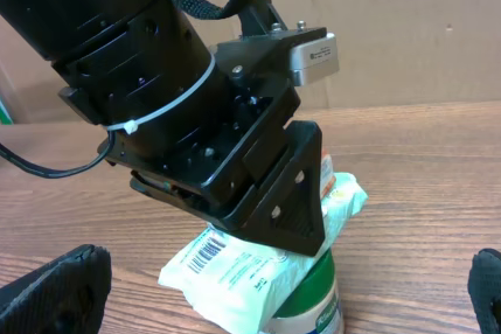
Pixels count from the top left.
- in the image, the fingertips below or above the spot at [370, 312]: above
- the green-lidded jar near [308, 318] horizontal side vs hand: right
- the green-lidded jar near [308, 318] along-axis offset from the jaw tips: 0.089m
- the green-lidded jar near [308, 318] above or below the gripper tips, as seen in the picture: below
